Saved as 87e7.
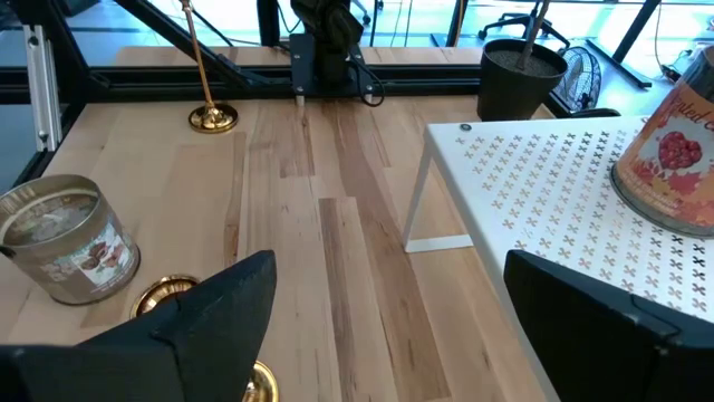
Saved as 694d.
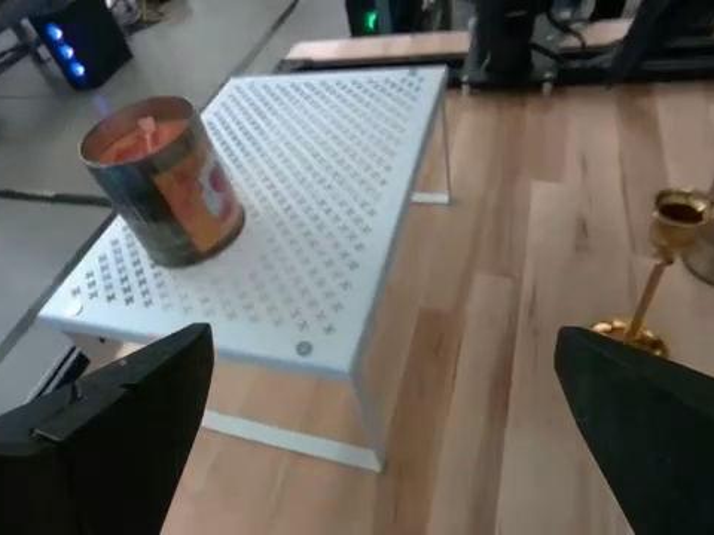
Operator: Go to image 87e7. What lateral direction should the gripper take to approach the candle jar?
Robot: Left.
